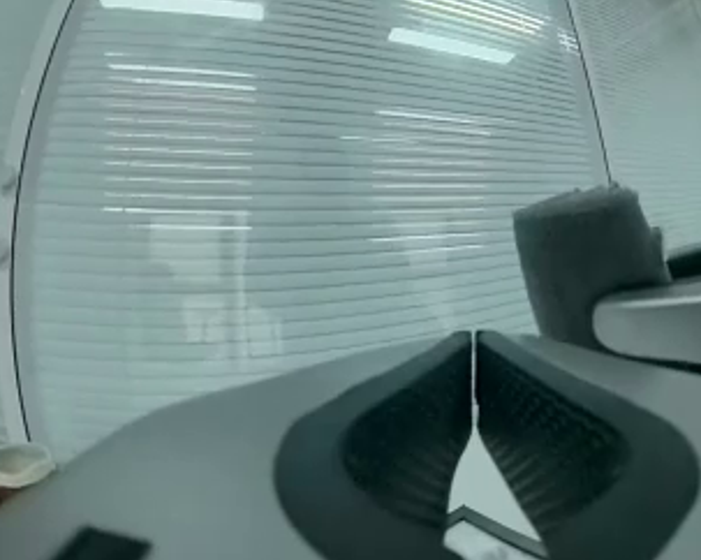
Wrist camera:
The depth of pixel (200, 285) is 19.5 in.
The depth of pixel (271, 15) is 18.5 in.
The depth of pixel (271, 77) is 19.0 in.
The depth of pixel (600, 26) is 23.0 in.
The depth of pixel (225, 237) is 19.5 in.
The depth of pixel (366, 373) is 3.4 in.
